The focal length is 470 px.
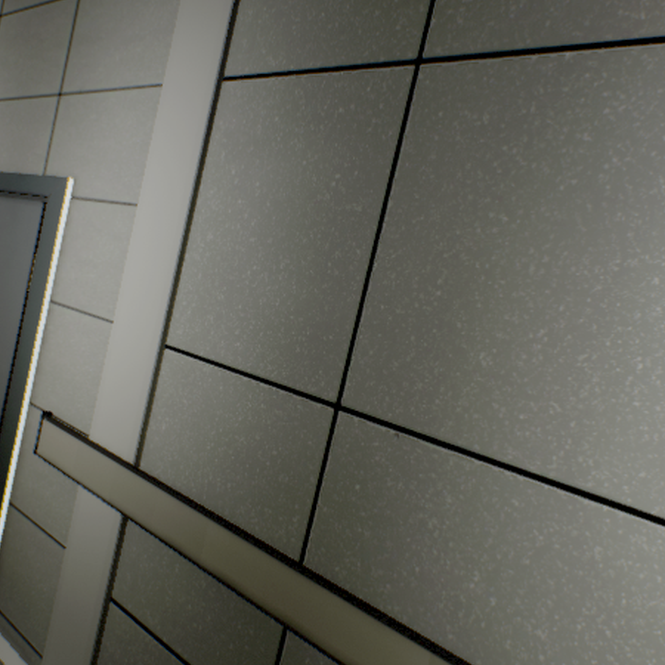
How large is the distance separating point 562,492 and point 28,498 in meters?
2.21

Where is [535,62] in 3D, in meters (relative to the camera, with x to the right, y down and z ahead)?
(0.50, -0.66, 1.18)

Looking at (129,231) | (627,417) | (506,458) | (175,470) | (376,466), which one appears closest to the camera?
(627,417)

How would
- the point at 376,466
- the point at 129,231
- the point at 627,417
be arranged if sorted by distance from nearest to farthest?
the point at 627,417 < the point at 376,466 < the point at 129,231

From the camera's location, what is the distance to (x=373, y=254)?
1357 mm

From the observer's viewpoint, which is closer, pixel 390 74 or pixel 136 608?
pixel 390 74

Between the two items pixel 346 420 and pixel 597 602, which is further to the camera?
pixel 346 420

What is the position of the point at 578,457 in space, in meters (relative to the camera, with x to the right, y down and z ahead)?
(0.54, 0.28, 1.07)

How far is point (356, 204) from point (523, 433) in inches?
30.4

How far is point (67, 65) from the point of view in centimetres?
225

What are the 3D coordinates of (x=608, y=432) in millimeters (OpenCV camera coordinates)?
(595, 216, 1043)

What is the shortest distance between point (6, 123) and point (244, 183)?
5.98 feet

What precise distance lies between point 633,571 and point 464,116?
44.5 inches

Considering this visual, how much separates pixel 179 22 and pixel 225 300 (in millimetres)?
1131

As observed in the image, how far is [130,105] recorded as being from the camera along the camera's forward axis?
1.97 meters

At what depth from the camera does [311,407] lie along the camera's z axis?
4.66ft

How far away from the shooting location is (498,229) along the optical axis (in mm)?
1190

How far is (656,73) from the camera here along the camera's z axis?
1051mm

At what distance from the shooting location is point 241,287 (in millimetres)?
1594

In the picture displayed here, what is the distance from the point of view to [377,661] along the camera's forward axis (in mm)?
1196

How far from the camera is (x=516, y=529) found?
1116 mm

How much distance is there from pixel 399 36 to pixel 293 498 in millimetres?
1394

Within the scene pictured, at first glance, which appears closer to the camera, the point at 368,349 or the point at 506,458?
the point at 506,458
